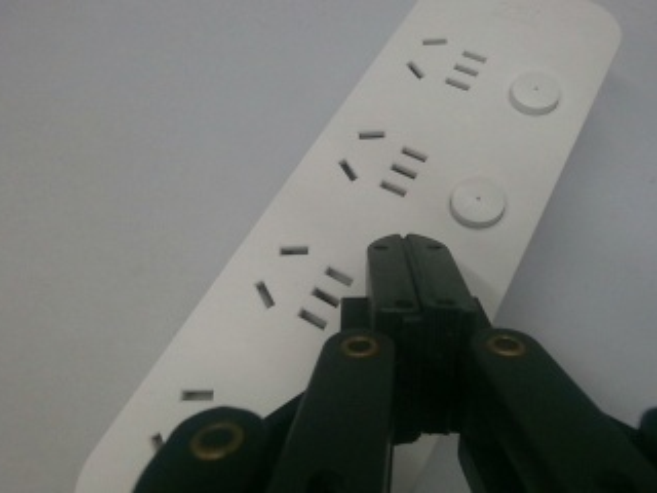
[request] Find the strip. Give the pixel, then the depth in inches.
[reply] (403, 173), 5 inches
